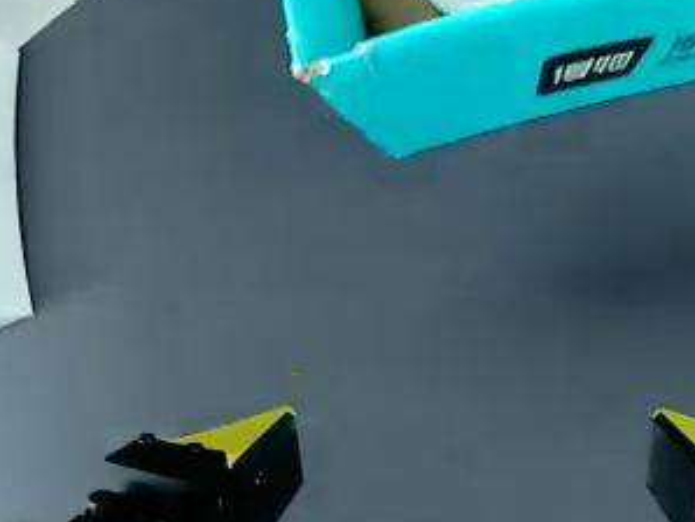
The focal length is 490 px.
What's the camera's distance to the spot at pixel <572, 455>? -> 28.1 centimeters.
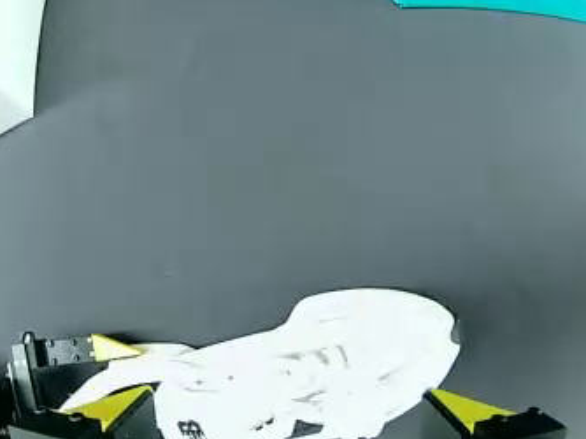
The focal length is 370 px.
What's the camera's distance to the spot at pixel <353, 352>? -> 20.5 centimeters.
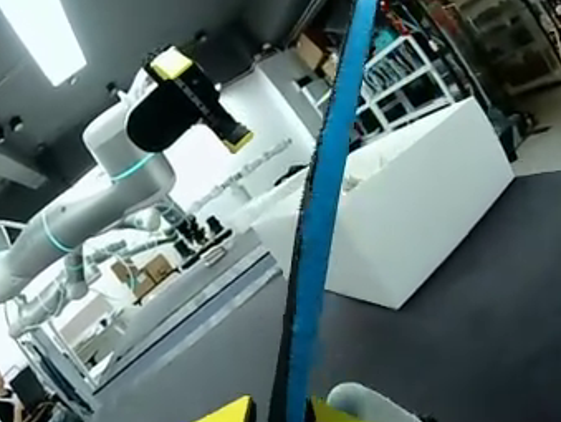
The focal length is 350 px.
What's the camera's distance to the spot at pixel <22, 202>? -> 397.8 centimeters.
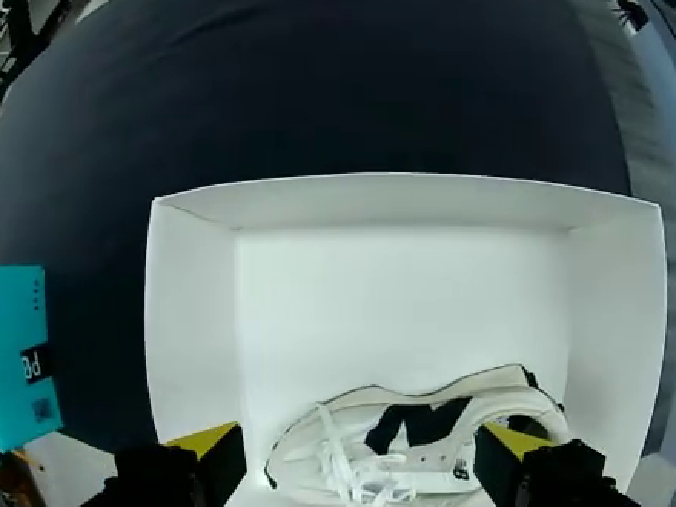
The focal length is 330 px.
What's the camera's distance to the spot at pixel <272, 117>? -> 35.1 centimeters.
